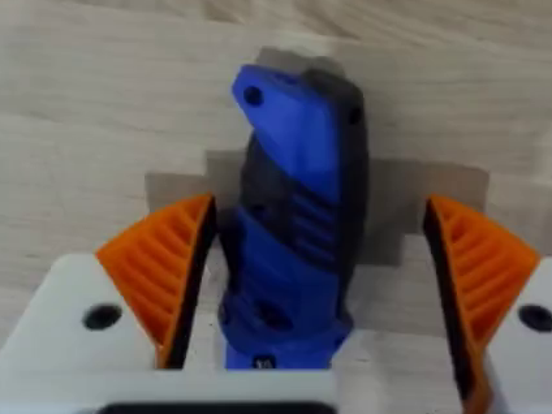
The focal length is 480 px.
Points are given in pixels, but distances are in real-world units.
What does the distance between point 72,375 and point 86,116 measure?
0.113 metres

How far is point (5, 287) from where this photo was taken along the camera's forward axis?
25.1 centimetres

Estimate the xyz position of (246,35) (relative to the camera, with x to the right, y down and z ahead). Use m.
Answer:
(-0.011, -0.067, 0.184)

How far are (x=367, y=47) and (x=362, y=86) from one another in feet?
0.050

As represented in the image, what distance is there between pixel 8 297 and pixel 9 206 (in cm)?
5.5

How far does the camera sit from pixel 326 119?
17.4cm

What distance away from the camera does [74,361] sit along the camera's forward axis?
13.9 cm

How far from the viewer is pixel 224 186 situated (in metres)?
0.215

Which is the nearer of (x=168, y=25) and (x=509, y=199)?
(x=168, y=25)

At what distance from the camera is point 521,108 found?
7.38 inches

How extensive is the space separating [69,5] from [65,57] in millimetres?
20

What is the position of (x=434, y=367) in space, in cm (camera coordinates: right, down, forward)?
(8.6, 8.7, 25.6)

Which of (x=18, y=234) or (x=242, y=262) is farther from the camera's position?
(x=18, y=234)

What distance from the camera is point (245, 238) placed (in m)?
0.189

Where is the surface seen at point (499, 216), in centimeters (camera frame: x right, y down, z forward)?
(10.1, 0.4, 21.1)

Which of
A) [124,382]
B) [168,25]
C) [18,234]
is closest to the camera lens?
[124,382]

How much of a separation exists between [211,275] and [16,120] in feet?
0.356

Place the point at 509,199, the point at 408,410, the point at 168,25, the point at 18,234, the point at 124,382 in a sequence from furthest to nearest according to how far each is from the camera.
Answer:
the point at 408,410 → the point at 18,234 → the point at 509,199 → the point at 168,25 → the point at 124,382

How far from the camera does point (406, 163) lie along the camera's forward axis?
0.203 metres

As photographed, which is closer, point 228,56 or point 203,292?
point 228,56

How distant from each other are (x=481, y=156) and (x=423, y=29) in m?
0.060

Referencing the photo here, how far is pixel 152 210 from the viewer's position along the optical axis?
0.732ft

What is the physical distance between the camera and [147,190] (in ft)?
0.719
